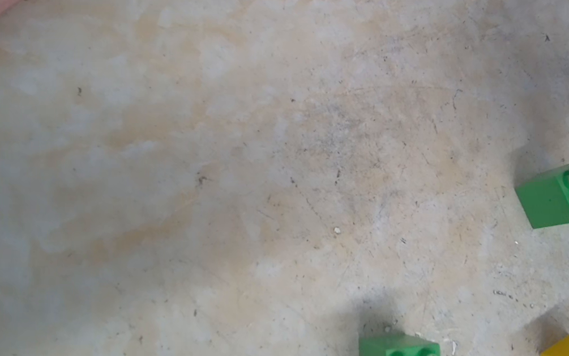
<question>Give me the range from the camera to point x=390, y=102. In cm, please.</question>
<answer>25.5 cm</answer>
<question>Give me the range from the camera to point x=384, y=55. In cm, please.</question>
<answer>26.2 cm</answer>
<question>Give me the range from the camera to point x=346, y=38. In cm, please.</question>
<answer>25.9 cm</answer>
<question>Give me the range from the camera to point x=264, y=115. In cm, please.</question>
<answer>23.7 cm</answer>
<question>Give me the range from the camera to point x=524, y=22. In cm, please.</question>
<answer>29.6 cm</answer>
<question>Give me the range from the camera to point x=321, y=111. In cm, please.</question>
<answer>24.4 cm</answer>
